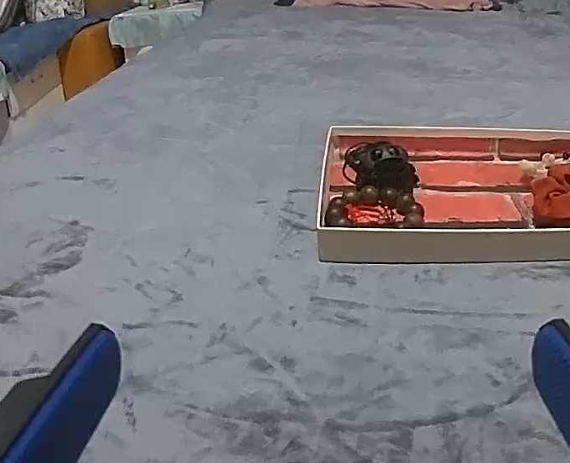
Looking at the point at (x=535, y=410) and the point at (x=120, y=180), the camera sits closer to the point at (x=535, y=410).
Looking at the point at (x=141, y=29) and the point at (x=346, y=114), the camera sits closer to the point at (x=346, y=114).
Looking at the point at (x=234, y=416) and the point at (x=219, y=135), the camera sits closer to the point at (x=234, y=416).
Between the point at (x=346, y=114) and the point at (x=234, y=416), the distance is 53.5 cm.
In this image, the depth of the point at (x=46, y=98) is roughly 181.9 cm.
The distance of the point at (x=535, y=410) from the point at (x=219, y=135) is about 53.8 cm.
